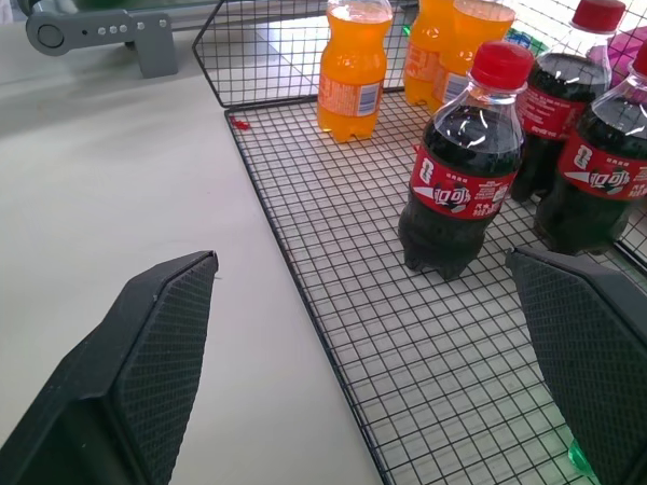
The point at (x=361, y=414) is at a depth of 24.1 centimetres.
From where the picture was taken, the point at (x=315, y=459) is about 22.3 centimetres away.
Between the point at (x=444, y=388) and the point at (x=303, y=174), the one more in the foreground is the point at (x=444, y=388).
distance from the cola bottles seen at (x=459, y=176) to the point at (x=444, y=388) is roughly 12.7 centimetres
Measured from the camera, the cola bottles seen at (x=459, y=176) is 24.4 centimetres away.
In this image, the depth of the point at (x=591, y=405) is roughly 7.1 centimetres.
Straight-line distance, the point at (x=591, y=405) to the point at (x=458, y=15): 39.3 centimetres.
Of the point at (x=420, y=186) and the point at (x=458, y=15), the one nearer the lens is the point at (x=420, y=186).
